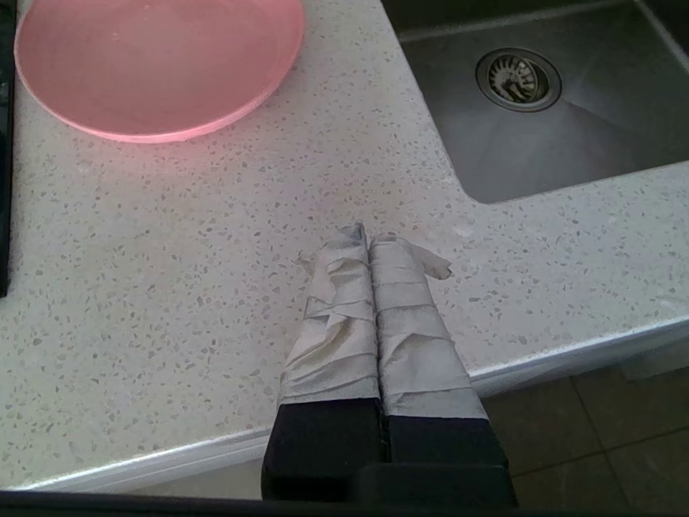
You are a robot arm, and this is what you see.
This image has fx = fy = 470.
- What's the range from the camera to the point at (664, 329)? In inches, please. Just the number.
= 11.5
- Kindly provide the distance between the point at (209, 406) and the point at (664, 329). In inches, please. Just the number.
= 10.7
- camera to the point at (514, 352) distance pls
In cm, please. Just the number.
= 27.2
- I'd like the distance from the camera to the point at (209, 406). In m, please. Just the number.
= 0.244
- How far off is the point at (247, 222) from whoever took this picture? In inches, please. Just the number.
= 11.6
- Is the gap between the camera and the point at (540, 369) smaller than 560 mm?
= yes
